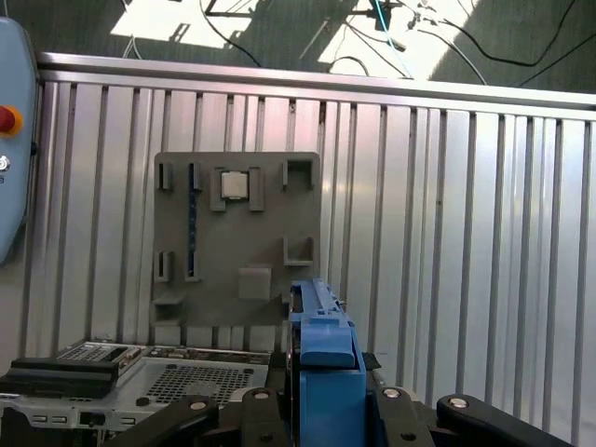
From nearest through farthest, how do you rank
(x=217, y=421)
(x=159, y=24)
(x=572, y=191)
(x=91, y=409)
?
(x=217, y=421)
(x=91, y=409)
(x=572, y=191)
(x=159, y=24)

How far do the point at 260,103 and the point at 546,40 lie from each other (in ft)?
4.738

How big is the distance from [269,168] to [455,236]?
10.20 inches

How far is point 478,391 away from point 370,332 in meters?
0.164

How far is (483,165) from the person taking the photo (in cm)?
48.9

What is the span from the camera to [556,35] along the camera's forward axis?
4.529ft

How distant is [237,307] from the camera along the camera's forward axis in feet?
1.515

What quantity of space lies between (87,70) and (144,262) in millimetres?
258

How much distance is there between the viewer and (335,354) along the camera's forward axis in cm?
12.2

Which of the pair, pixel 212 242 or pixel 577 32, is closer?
pixel 212 242

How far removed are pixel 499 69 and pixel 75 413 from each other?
1.616 m

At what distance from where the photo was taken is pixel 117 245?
0.465 meters

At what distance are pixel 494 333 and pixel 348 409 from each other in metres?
0.449

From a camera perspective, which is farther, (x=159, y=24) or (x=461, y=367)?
(x=159, y=24)

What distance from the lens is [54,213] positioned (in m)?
0.463

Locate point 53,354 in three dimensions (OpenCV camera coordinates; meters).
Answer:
(-0.303, 0.159, 0.458)

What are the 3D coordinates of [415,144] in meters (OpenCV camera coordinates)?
(0.158, -0.109, 0.484)

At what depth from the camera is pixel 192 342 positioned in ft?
1.530

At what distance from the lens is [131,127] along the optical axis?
18.49 inches

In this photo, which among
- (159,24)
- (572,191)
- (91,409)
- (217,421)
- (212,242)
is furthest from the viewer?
(159,24)

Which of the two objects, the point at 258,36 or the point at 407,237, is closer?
the point at 407,237

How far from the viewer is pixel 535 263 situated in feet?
1.603

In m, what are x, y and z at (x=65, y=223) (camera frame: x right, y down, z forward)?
(-0.292, -0.006, 0.466)
